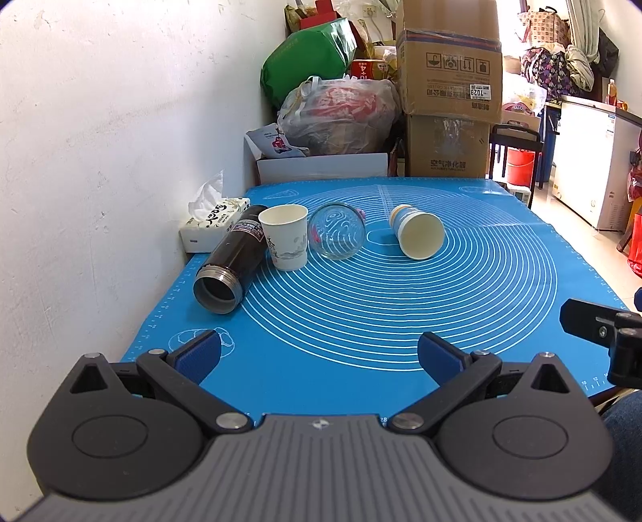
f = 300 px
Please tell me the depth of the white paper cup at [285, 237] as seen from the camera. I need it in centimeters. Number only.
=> 37.5
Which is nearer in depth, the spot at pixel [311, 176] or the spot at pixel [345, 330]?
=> spot at pixel [345, 330]
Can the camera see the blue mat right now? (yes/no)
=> Yes
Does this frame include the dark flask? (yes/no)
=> Yes
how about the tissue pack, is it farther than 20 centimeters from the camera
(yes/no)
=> Yes
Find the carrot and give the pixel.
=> No carrot in view
